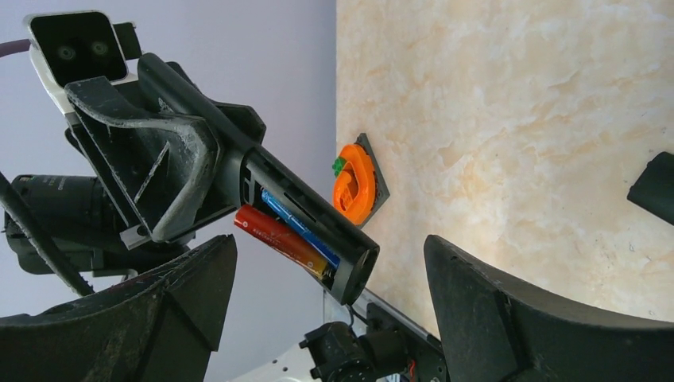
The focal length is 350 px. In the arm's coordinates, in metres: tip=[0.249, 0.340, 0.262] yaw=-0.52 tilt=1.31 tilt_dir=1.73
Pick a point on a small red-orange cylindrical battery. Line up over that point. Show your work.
Small red-orange cylindrical battery: at (273, 232)
Going straight down, the gripper lands at: (639, 221)
Error right in the image: about 0.010 m (measured in the arm's xy plane; from this camera angle, the point appears left of the landing spot)
Error up in the image: about 0.006 m (measured in the arm's xy plane; from this camera angle, the point appears below the landing spot)
Image right, in the arm's axes = (cos(yaw), sin(yaw)) = (cos(-0.52), sin(-0.52)) = (0.868, -0.497)
Image up, in the arm's axes = (-sin(yaw), cos(yaw)) = (0.497, 0.868)
Move = error right * image right + error up * image up = 0.010 * (0.868, -0.497) + 0.006 * (0.497, 0.868) = (0.012, 0.000) m
Target = tip + move = (0.249, 0.340) + (0.012, 0.000) = (0.261, 0.340) m
Length of the move = sqrt(0.012^2 + 0.000^2) = 0.012 m
Lined up already (within 0.02 m)? 0.012 < 0.02, so yes
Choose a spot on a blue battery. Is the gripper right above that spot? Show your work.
Blue battery: at (273, 202)
Going straight down, the gripper lands at: (639, 221)
Error right in the image: about 0.010 m (measured in the arm's xy plane; from this camera angle, the point appears left of the landing spot)
Error up in the image: about 0.017 m
Image right, in the arm's axes = (cos(yaw), sin(yaw)) = (cos(-0.52), sin(-0.52)) = (0.868, -0.497)
Image up, in the arm's axes = (-sin(yaw), cos(yaw)) = (0.497, 0.868)
Move = error right * image right + error up * image up = 0.010 * (0.868, -0.497) + 0.017 * (0.497, 0.868) = (0.017, 0.010) m
Target = tip + move = (0.249, 0.340) + (0.017, 0.010) = (0.266, 0.350) m
Length of the move = sqrt(0.017^2 + 0.010^2) = 0.01972 m
Lined up (within 0.02 m)? 0.01972 < 0.02, so yes
